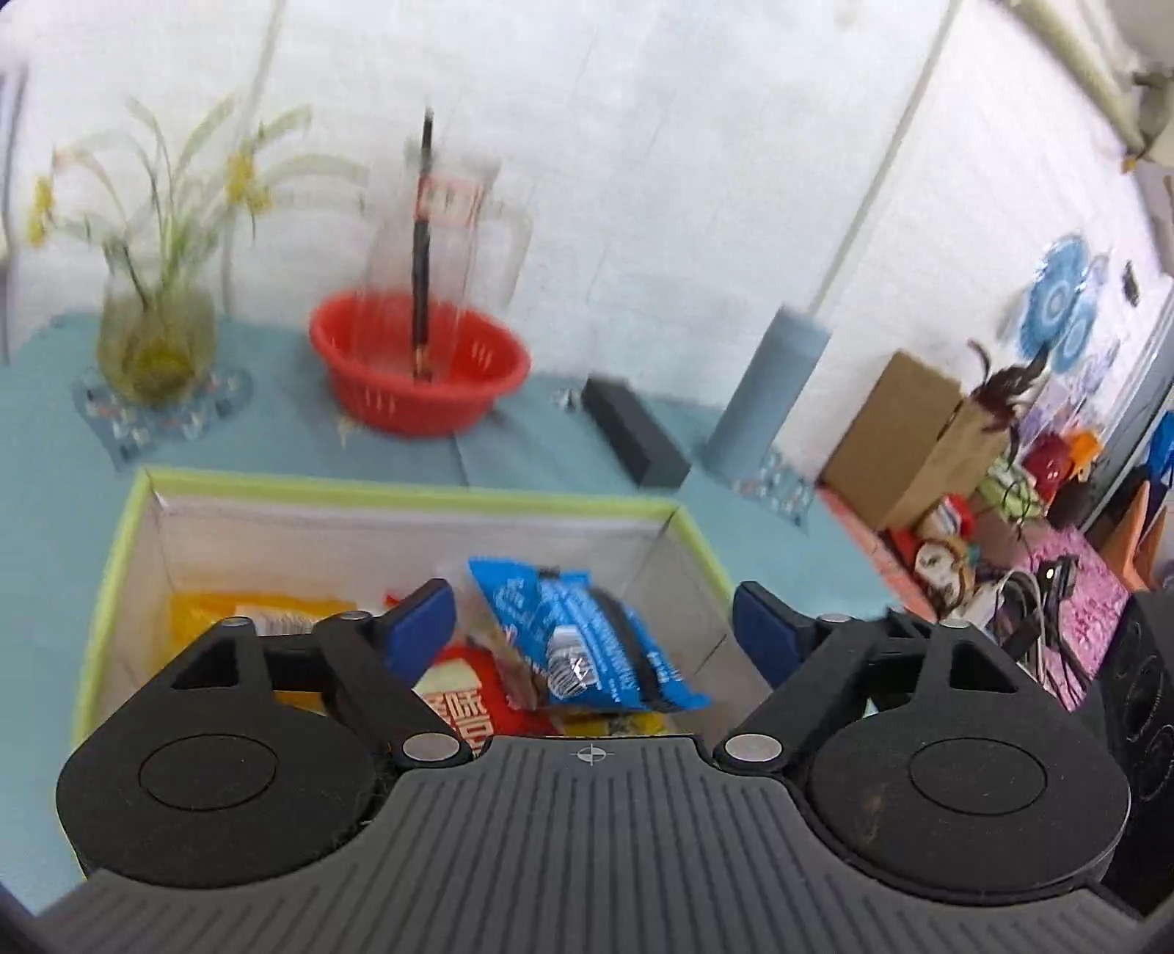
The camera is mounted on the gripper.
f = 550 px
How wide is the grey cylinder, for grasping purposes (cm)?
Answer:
Around 5.8 cm.
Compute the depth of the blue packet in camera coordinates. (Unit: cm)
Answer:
Around 19.7 cm.
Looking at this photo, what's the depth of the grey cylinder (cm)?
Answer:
Around 48.5 cm.
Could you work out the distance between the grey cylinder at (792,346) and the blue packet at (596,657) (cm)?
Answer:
Around 38.8 cm.
